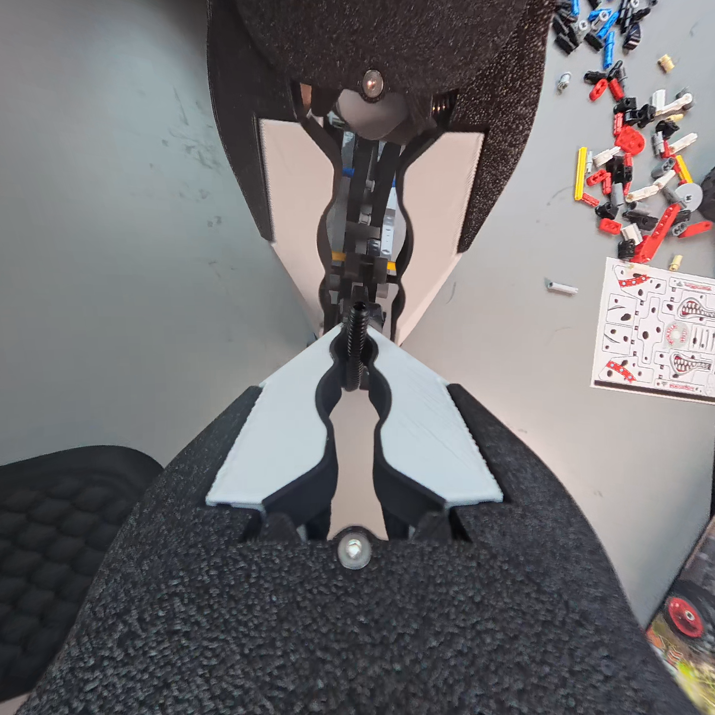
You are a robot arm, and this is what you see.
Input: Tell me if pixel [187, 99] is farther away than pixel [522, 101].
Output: yes
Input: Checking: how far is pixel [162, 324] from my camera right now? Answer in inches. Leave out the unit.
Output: 7.5
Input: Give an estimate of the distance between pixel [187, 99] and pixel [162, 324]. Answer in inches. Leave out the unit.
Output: 5.6
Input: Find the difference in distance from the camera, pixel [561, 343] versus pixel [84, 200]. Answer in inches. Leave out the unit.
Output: 2.3
